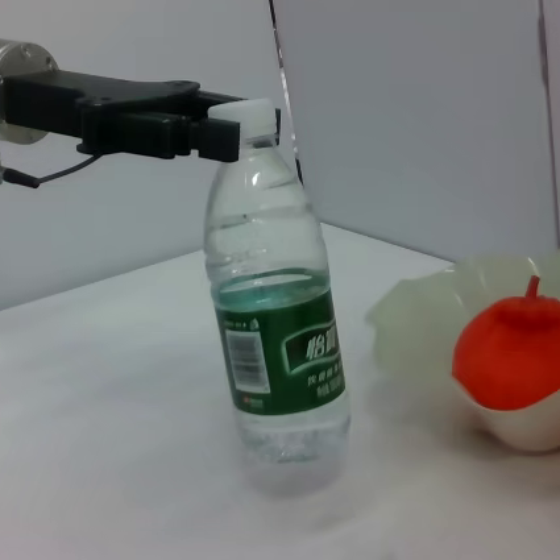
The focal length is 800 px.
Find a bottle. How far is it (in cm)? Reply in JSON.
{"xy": [265, 247], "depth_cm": 40.8}
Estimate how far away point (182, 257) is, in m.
0.93
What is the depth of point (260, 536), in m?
0.41
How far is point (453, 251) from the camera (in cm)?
74.2
